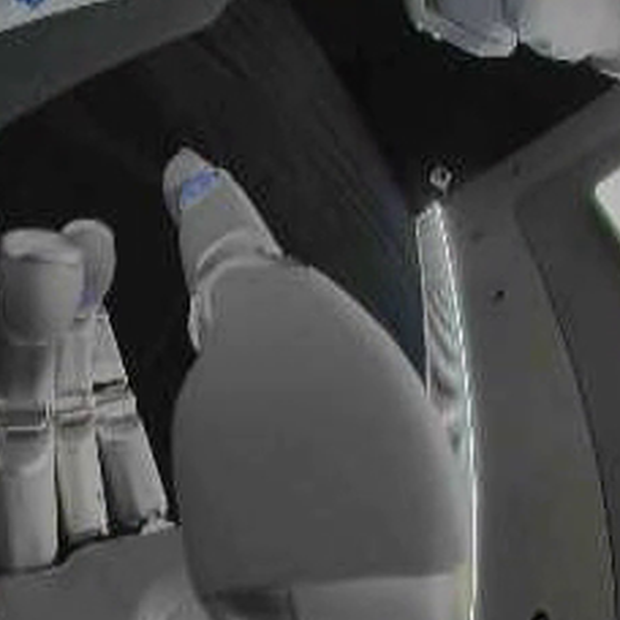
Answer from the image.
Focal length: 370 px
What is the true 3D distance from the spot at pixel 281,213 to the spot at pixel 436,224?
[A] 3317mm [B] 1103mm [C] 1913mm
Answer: C
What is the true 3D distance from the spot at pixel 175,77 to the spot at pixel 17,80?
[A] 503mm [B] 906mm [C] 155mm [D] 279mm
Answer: B
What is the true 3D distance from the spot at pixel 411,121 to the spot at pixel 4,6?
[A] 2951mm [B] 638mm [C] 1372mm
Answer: A
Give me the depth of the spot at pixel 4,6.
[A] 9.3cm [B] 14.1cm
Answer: B
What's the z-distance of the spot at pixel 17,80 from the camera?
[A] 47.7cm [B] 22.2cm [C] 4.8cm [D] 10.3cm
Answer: B
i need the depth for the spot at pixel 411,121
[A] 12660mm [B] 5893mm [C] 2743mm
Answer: C
